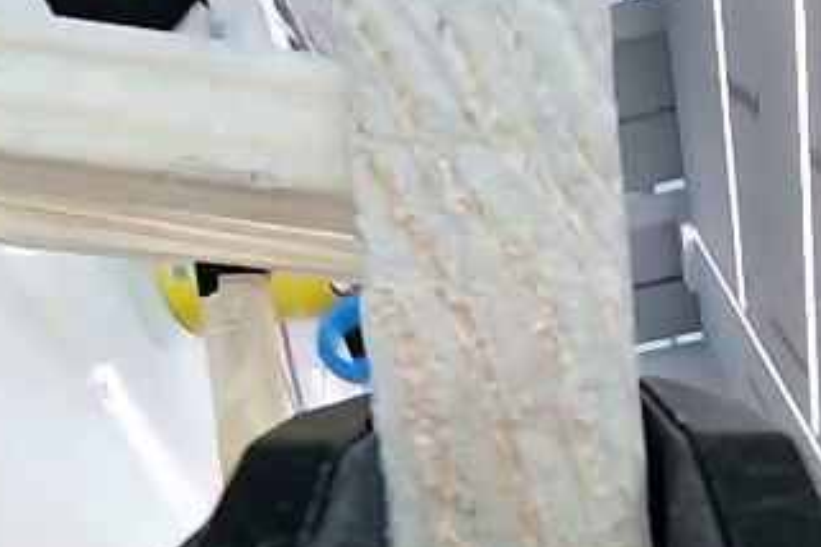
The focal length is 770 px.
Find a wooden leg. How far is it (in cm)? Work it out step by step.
Pixel: (497, 246)
Endpoints: (367, 332), (630, 312)
Size in pixels = √((630 - 367)² + (332 - 312)²) = 264 px
Actual size ≈ 2.5 cm
Depth = focal length · actual size / size in pixels = 770 · 2.5 / 264 = 7.3 cm
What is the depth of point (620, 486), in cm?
7.3
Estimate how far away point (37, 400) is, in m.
0.337
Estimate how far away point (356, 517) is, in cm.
7.1
